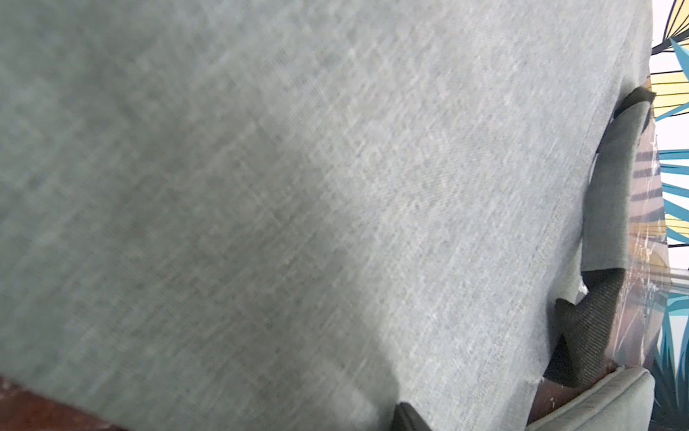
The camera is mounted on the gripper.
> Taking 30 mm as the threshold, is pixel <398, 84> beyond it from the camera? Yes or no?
yes
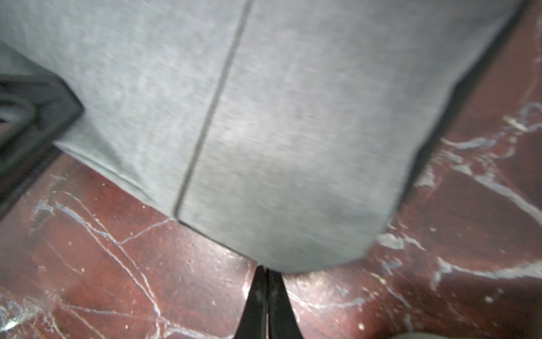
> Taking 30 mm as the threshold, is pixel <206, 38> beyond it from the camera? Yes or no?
yes
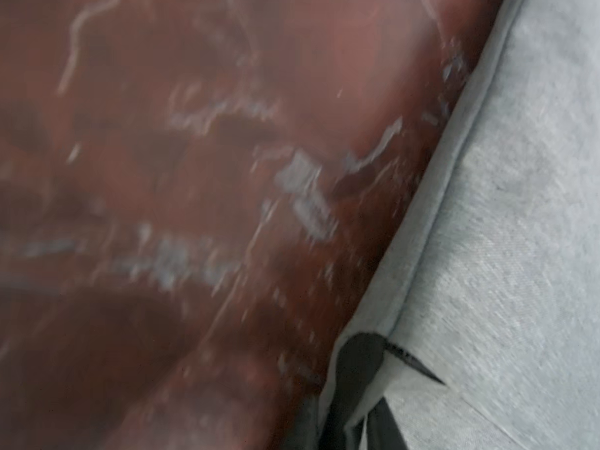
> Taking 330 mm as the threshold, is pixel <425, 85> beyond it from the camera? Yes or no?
no
